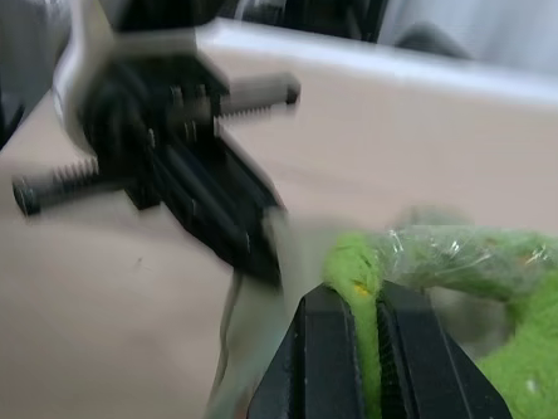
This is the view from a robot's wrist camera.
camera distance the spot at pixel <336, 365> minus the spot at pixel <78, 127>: -12.8 cm
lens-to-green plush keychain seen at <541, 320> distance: 10.2 cm
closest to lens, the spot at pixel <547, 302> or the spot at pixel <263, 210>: the spot at pixel <547, 302>
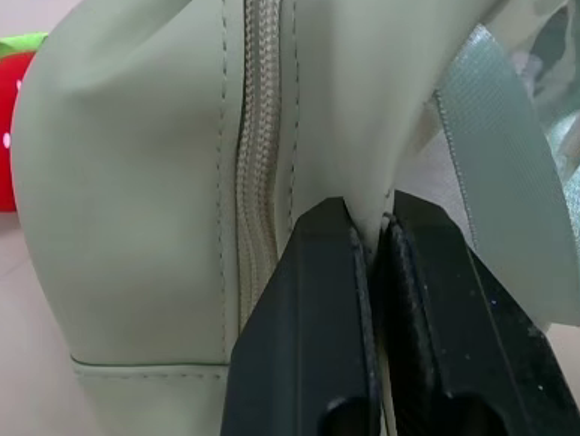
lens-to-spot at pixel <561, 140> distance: 17.1 cm
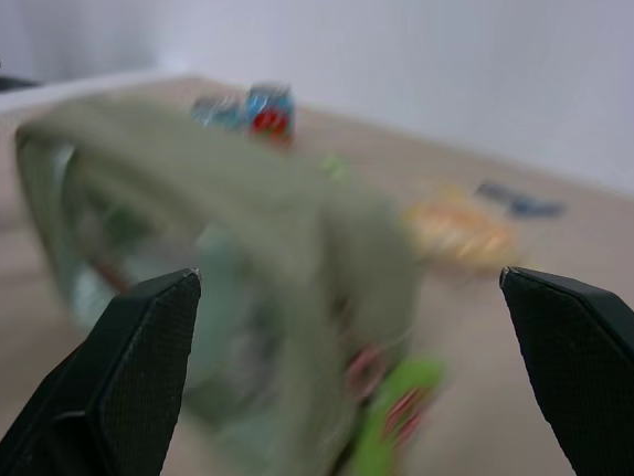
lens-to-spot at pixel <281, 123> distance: 57.9 cm
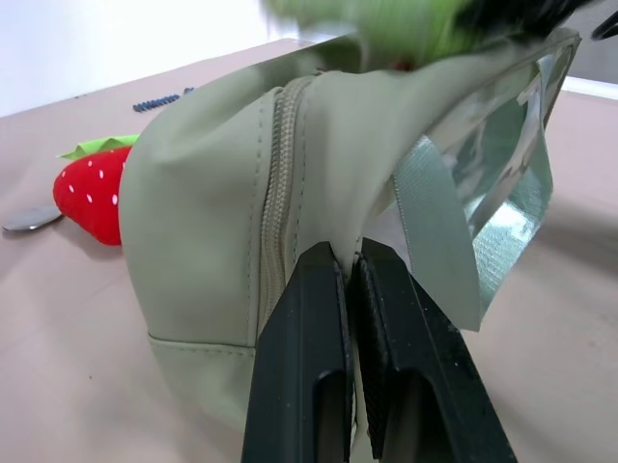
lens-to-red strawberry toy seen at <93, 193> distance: 25.5 cm
